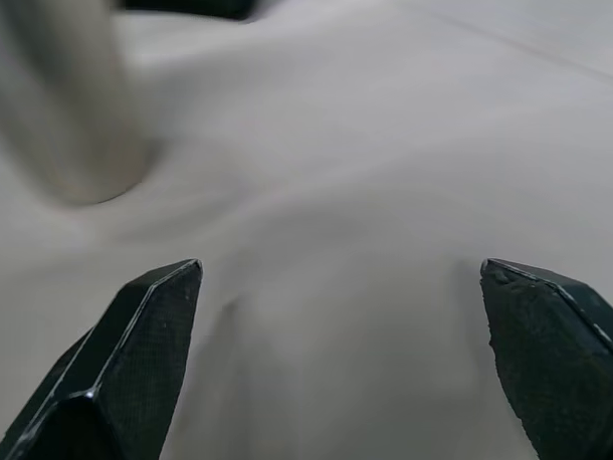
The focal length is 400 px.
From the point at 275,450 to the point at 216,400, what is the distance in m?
0.019

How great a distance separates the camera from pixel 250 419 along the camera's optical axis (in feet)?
0.319

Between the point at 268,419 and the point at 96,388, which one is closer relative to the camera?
the point at 96,388

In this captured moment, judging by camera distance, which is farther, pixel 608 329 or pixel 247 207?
pixel 247 207

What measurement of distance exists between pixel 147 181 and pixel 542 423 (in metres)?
0.152

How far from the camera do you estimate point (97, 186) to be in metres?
0.156

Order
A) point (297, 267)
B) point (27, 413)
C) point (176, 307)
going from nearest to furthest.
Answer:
point (27, 413) < point (176, 307) < point (297, 267)

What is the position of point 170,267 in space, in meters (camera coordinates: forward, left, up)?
(0.091, 0.032, -0.009)

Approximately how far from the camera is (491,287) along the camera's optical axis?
3.69 inches

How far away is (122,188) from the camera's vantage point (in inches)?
6.31

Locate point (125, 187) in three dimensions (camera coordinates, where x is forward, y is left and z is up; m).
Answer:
(0.161, 0.075, 0.018)

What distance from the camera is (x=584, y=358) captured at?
0.064 metres

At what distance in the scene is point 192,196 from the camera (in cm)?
15.5

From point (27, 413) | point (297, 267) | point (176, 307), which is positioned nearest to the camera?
point (27, 413)

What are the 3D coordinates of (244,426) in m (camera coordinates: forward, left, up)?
(0.096, 0.015, -0.048)

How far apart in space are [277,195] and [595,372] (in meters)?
0.113

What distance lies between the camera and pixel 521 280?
0.082m

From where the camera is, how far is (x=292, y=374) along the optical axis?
0.343ft

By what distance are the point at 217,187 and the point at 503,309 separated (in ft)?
0.365

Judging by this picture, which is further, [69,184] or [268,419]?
[69,184]

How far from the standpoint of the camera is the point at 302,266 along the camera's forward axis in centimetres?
12.6

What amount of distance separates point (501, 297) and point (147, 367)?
0.243 ft
